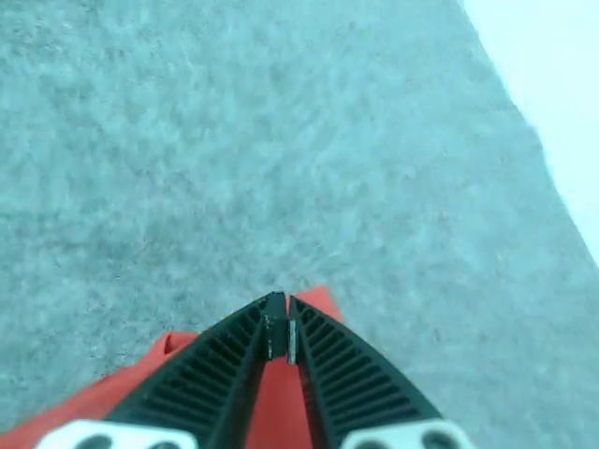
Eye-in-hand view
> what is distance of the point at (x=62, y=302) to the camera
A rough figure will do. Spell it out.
Fifteen centimetres
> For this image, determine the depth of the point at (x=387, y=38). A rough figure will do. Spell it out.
Twenty-seven centimetres
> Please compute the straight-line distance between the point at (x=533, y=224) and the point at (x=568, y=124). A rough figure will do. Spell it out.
Eight centimetres
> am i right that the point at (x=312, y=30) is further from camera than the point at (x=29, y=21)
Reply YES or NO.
YES
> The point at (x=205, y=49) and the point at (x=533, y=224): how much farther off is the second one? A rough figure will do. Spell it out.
Seven centimetres
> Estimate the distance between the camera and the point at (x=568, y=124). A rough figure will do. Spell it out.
Thirty centimetres
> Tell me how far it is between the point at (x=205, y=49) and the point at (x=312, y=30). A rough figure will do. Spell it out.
Seven centimetres
